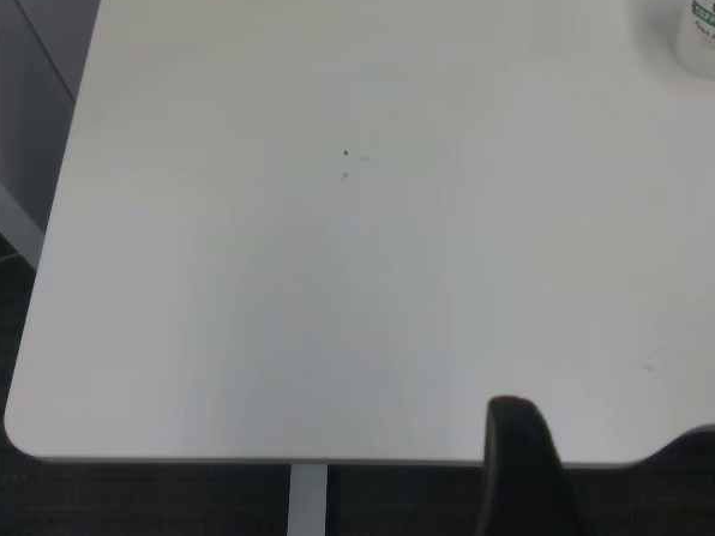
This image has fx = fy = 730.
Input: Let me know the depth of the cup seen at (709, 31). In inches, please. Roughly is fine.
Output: 22 in.
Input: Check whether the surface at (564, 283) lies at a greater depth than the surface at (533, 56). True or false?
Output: False.
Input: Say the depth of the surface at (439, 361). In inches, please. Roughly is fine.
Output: 20 in.
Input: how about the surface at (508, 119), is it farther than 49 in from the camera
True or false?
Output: False.
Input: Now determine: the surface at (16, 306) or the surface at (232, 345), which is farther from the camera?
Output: The surface at (16, 306).
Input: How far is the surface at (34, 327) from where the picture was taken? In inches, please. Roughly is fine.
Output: 21 in.
